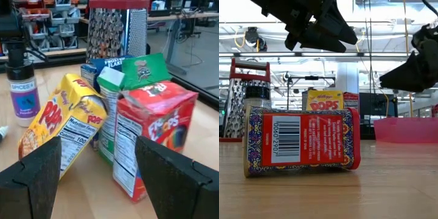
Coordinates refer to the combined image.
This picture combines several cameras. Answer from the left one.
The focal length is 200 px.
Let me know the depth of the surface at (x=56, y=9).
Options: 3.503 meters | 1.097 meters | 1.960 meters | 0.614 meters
1.960 meters
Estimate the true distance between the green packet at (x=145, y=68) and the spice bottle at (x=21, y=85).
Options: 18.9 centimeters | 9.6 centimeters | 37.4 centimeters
18.9 centimeters
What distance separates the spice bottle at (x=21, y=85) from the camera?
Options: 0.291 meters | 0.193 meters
0.291 meters
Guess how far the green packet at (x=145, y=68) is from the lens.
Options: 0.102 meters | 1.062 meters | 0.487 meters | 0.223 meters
0.223 meters
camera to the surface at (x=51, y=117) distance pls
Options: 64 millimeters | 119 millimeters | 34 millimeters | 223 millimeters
223 millimeters
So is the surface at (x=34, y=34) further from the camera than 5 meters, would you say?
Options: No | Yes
No
